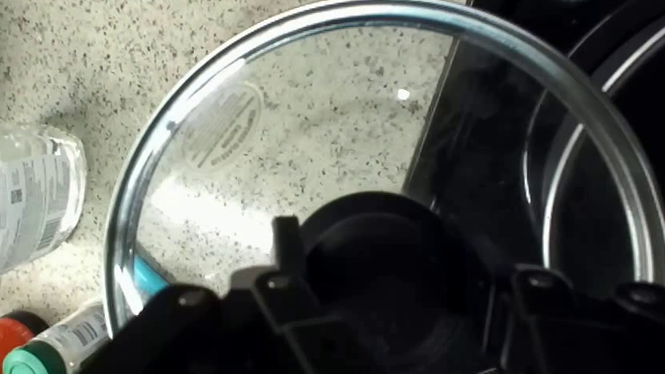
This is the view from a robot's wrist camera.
[request] Looking at this photo, what's the depth of the dark knob located at [368, 231]?
Options: 24.2 centimeters | 34.9 centimeters | 16.8 centimeters | 11.7 centimeters
[reply] 16.8 centimeters
[request] At what distance from the camera does point [406, 147] appear?
Options: 57.0 centimeters | 38.9 centimeters | 83.6 centimeters | 26.6 centimeters
[reply] 38.9 centimeters
[request] Say whether point [378, 132] sits closer to the lens than point [168, 340] does.
Options: Yes | No
[reply] No
[request] What is the distance between the camera and point [393, 297]?
Options: 10.8 centimeters | 16.5 centimeters
[reply] 16.5 centimeters
[request] What distance separates point [419, 349] from the camera?
Options: 8.6 centimeters | 16.4 centimeters
[reply] 16.4 centimeters
[request] Estimate the camera's range to point [141, 65].
Options: 42.6 centimeters | 27.8 centimeters | 65.3 centimeters | 18.1 centimeters
[reply] 42.6 centimeters
[request] Is distance camera to point [265, 105] smaller than 70 centimeters?
Options: Yes | No
[reply] Yes
[request] how far apart point [378, 132] and the dark knob located at [368, 231]
Options: 13.4 centimeters | 67.3 centimeters | 39.3 centimeters | 22.9 centimeters
[reply] 22.9 centimeters
